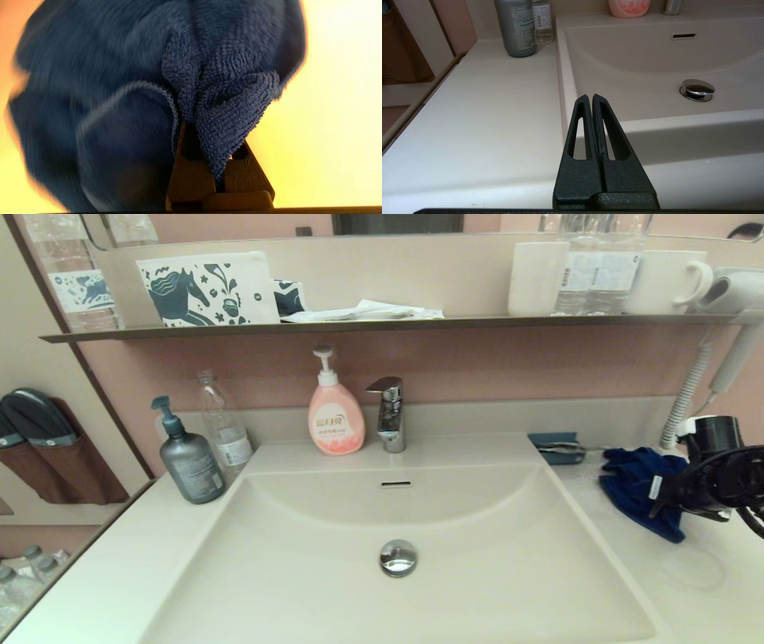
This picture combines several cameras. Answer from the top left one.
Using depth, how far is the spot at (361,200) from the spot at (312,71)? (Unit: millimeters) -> Looks like 91 millimetres.
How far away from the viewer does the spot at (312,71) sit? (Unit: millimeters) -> About 125 millimetres from the camera.
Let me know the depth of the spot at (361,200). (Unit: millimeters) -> 125 millimetres from the camera.
